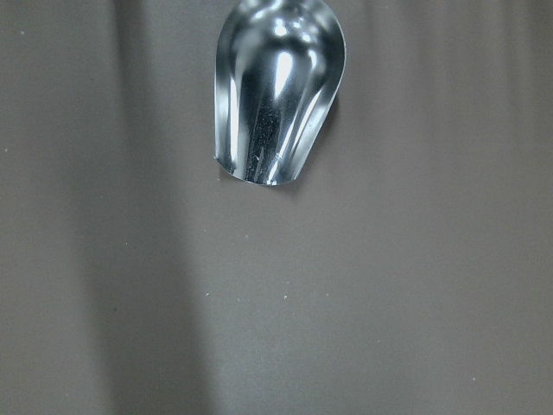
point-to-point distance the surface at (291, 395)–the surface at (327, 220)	16.0 cm
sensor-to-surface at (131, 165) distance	33.3 cm
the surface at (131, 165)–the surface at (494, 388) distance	37.9 cm
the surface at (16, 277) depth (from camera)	33.4 cm
